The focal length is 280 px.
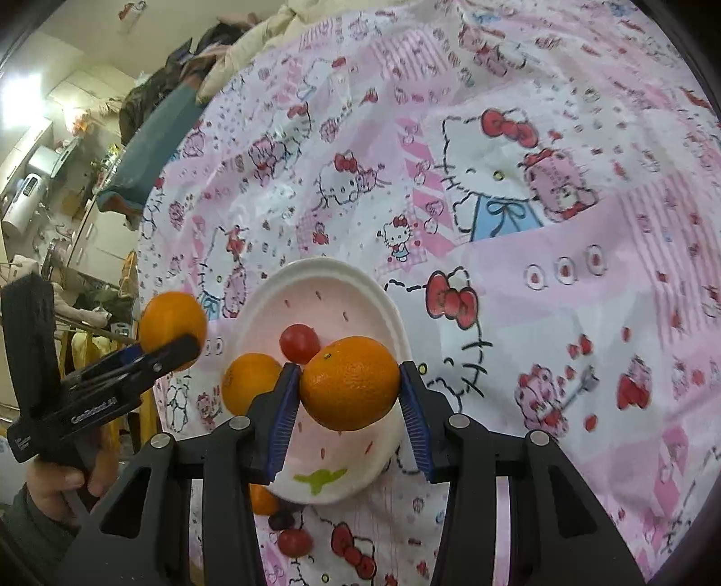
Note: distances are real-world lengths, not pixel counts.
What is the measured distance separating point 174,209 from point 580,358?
56.2cm

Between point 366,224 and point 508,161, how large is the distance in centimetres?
13.1

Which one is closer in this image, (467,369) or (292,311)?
(467,369)

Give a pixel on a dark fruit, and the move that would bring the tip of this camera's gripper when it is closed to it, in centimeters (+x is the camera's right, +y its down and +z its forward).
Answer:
(282, 519), offset (-6.1, 16.1, 5.8)

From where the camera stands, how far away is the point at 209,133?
1.343 feet

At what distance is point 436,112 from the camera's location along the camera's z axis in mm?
220

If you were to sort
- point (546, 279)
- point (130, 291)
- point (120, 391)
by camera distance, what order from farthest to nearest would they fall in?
1. point (130, 291)
2. point (546, 279)
3. point (120, 391)

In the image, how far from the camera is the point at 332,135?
28.0 cm

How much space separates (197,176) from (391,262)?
412 millimetres

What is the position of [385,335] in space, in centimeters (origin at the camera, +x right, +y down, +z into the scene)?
(2.5, 2.4, 18.8)

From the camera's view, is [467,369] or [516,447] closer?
[516,447]

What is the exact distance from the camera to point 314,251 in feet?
0.842

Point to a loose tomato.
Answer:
[295,541]

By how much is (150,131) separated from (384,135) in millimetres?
533

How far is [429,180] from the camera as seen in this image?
20.8cm

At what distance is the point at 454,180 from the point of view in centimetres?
19.4

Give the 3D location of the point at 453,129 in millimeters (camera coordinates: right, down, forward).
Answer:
(95, -154, 204)

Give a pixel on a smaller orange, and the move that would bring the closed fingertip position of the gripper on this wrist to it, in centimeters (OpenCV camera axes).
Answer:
(350, 383), offset (0.0, -0.5, -2.9)

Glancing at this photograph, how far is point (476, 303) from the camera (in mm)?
158

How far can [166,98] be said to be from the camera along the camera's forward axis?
46.1 centimetres
